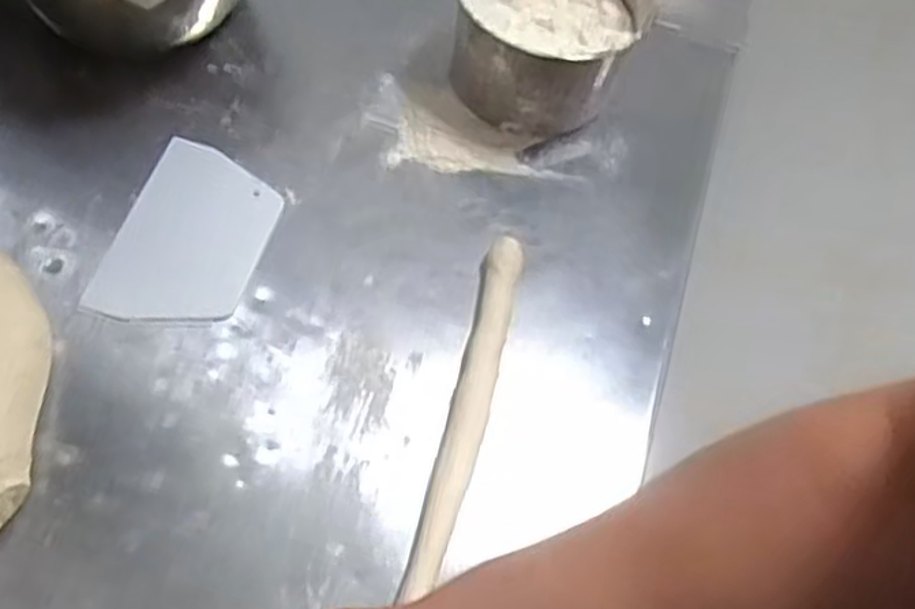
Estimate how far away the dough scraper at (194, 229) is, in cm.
74.9
